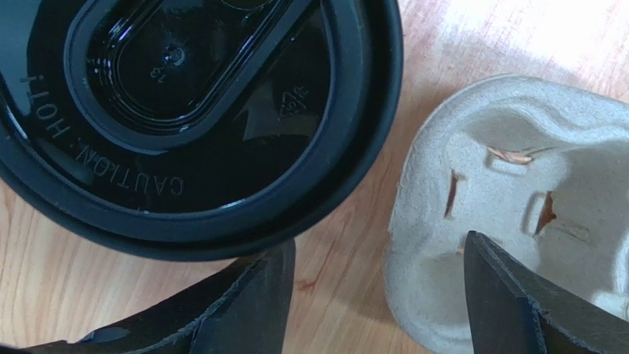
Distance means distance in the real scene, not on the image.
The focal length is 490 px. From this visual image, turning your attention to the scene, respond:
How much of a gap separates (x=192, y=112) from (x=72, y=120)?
0.067 feet

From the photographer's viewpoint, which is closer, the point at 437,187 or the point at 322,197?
the point at 322,197

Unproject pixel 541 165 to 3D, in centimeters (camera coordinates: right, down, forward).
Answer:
(9.9, -0.5, 20.3)

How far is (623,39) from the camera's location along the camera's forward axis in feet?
0.629

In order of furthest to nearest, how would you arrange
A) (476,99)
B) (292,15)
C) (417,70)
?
(417,70), (476,99), (292,15)

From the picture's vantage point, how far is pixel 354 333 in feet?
0.717

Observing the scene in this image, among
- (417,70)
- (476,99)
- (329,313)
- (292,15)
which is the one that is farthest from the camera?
(329,313)

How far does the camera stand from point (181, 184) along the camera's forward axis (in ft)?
0.317

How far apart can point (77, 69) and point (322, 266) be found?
14.0 cm

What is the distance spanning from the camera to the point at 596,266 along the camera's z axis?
0.585 feet

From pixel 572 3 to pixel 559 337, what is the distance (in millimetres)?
167

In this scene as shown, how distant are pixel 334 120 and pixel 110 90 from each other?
4.0 centimetres

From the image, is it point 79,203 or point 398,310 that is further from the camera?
point 398,310

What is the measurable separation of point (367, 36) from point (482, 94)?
7.5cm

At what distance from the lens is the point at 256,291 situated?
10.7 cm

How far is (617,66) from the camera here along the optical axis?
0.636ft

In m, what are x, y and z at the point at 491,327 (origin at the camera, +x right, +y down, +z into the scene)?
(0.042, 0.035, 0.110)

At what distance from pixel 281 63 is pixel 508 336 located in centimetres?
7.0

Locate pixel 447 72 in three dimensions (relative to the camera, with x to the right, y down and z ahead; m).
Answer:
(0.054, -0.042, 0.194)

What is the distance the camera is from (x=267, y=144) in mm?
96

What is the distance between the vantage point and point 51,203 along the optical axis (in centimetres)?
9.9

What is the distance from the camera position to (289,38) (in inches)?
3.60

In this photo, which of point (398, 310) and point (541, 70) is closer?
point (398, 310)
